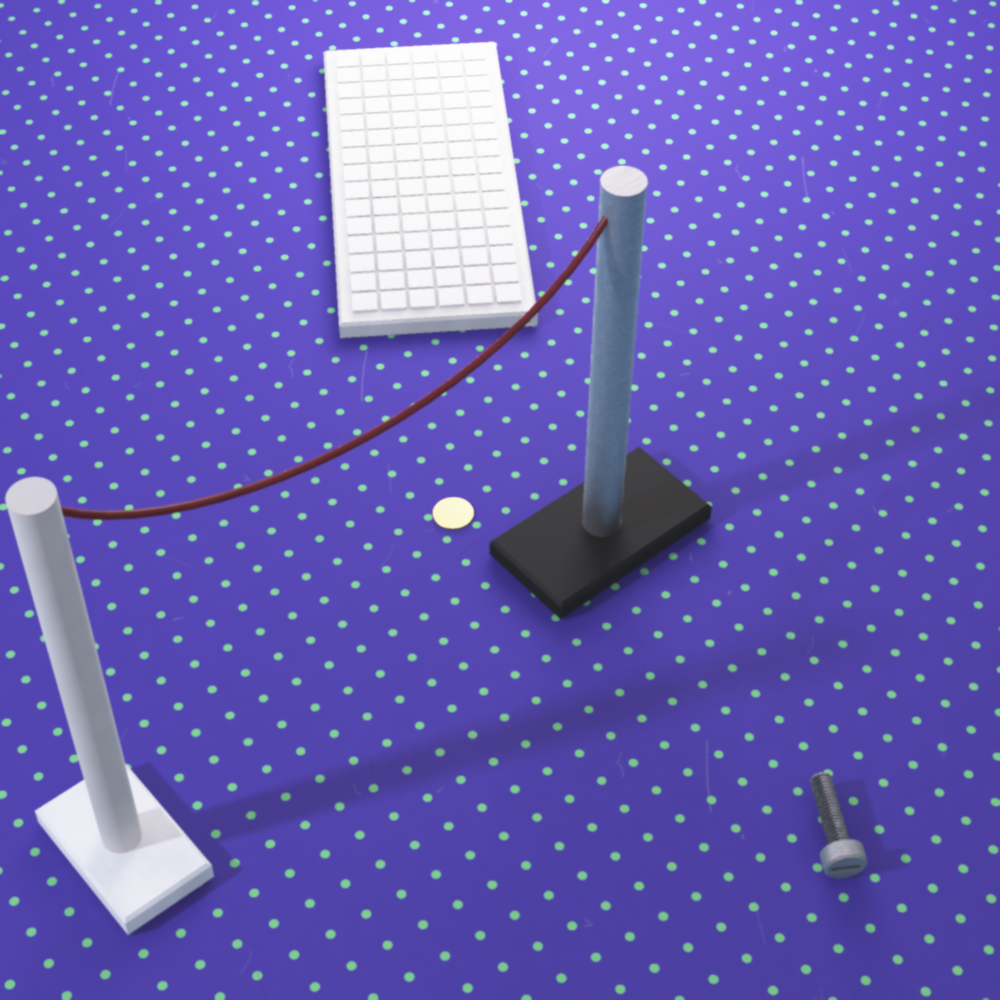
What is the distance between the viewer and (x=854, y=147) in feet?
4.64

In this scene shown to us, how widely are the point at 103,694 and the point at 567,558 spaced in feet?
1.06

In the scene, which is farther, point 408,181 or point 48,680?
point 408,181

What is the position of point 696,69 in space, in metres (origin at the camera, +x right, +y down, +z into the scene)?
(0.149, -0.326, 1.477)

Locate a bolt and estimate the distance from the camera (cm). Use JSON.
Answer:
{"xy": [839, 846], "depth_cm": 100.2}

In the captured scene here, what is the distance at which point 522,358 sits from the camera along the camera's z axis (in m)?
1.27

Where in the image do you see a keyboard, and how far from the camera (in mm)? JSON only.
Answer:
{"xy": [424, 192], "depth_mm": 1358}

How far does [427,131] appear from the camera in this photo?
4.588 ft

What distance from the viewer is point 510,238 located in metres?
1.32

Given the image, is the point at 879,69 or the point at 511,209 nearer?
the point at 511,209

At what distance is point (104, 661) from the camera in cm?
110.6

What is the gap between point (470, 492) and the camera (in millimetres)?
1192

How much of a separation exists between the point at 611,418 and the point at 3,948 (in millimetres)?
424

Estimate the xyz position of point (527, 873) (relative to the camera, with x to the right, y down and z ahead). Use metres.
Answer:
(0.014, 0.195, 1.016)

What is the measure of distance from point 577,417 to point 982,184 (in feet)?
1.23

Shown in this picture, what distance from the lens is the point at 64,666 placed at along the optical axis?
34.84 inches

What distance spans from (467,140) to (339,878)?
59.5 centimetres

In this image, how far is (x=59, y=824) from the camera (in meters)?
1.02

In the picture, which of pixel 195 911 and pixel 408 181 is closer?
pixel 195 911
